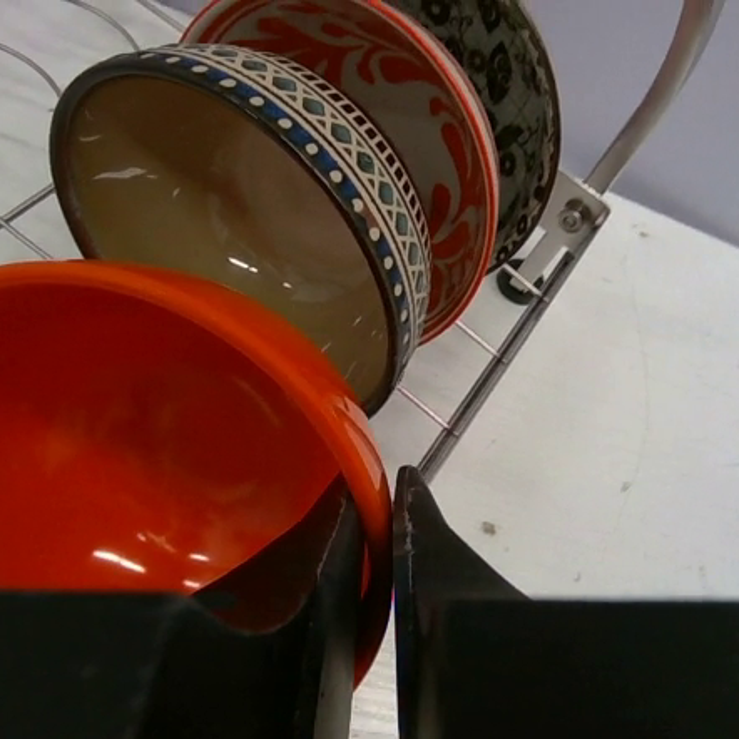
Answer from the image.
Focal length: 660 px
The side of the image the grey patterned bowl @ (517,84) must move toward to reach the orange bowl @ (91,435) is the left.
The vertical direction in the picture that takes the grey patterned bowl @ (517,84) to the orange bowl @ (91,435) is down.
